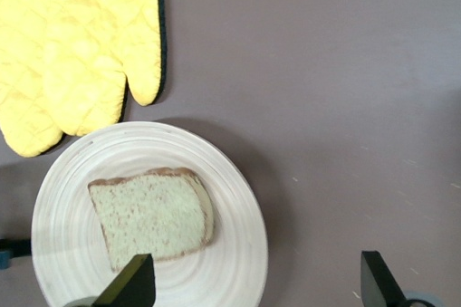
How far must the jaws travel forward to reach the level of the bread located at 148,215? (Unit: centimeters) 24.6 centimeters
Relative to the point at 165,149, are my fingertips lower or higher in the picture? lower
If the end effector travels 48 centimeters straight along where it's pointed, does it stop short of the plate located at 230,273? no
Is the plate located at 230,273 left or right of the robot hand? left
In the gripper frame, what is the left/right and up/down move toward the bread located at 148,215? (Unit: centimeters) left by 14.4 centimeters, then down by 7.0 centimeters
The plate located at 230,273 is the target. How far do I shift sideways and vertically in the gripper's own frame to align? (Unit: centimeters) left by 4.8 centimeters, then down by 14.0 centimeters
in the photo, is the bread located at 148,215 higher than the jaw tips yes
